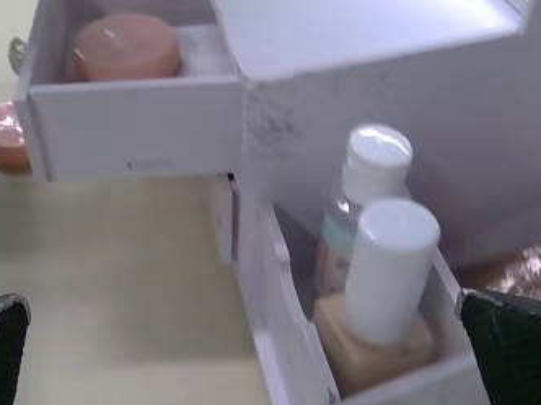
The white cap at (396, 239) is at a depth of 188 millimetres.
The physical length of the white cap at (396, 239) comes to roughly 48 millimetres.
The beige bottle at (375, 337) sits 207 millimetres from the camera.
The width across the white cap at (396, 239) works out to 23 millimetres.
